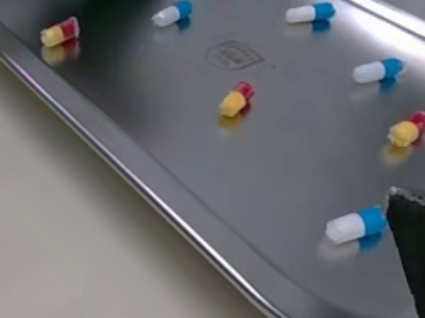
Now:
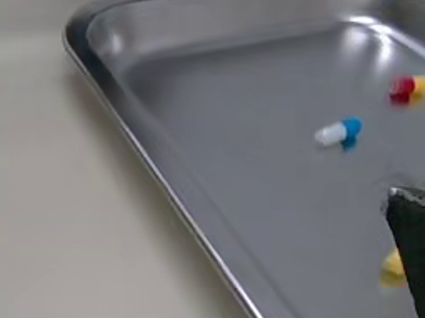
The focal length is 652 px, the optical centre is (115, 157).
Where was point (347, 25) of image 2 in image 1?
out of view
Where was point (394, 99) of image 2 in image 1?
out of view
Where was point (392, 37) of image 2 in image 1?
out of view
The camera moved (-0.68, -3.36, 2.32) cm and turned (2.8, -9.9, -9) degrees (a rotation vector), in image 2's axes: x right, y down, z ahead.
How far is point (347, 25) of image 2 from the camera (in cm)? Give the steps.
Same point in image 1: out of view, so can't triangulate
Depth ≈ 36.9 cm
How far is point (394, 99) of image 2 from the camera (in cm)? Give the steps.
Same point in image 1: out of view, so can't triangulate
Depth ≈ 30.7 cm
